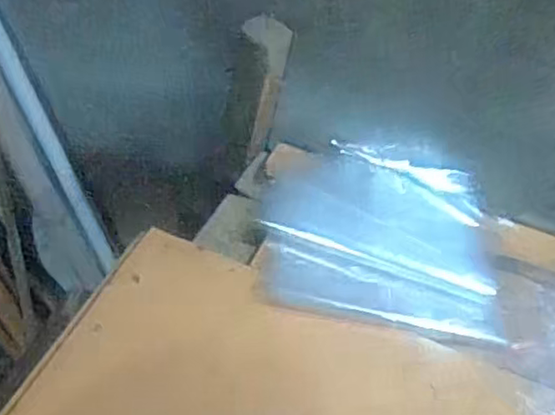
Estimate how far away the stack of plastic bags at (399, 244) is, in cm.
69.3
